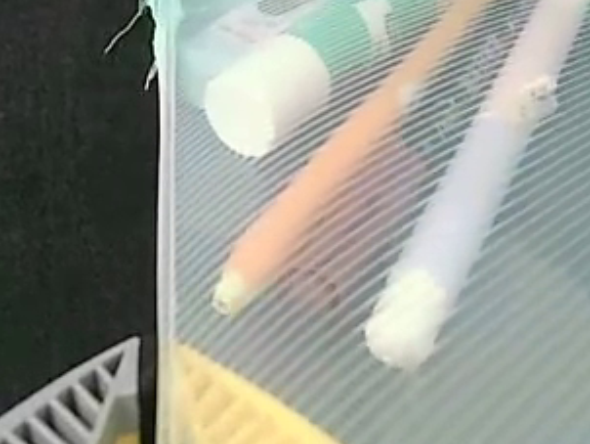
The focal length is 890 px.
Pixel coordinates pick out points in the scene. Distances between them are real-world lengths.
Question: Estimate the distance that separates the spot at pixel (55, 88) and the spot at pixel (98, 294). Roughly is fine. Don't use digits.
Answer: Six centimetres

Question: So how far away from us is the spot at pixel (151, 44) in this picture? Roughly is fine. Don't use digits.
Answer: Twenty-three centimetres

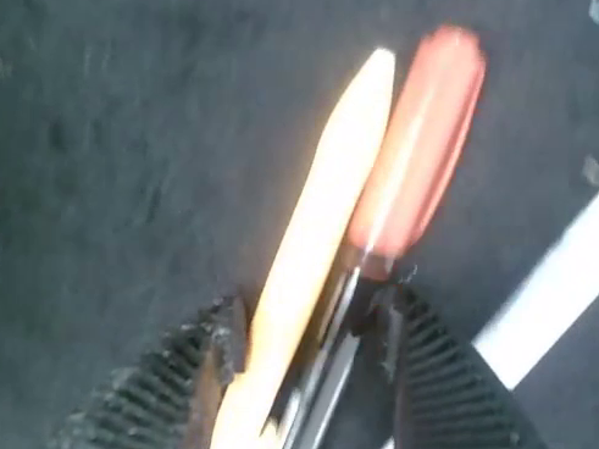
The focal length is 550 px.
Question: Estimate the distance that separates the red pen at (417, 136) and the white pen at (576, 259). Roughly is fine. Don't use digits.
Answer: Five centimetres

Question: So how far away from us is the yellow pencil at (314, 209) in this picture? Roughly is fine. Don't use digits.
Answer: Eleven centimetres

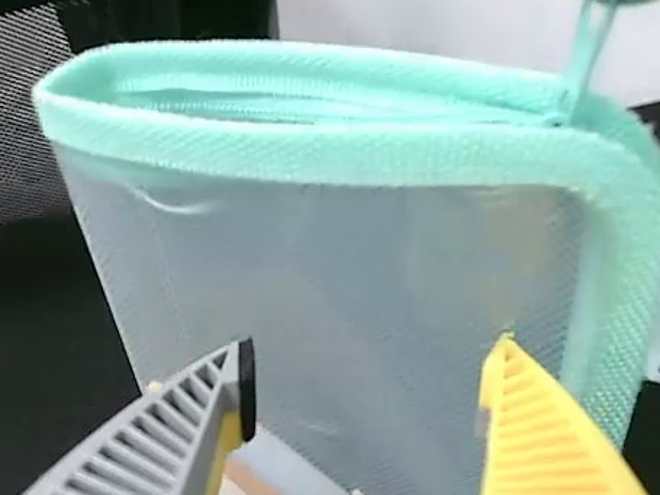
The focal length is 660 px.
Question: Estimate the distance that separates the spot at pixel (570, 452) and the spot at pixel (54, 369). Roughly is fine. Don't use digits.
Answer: Thirty-three centimetres

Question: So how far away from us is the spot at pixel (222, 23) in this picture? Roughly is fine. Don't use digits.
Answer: One hundred ninety-nine centimetres

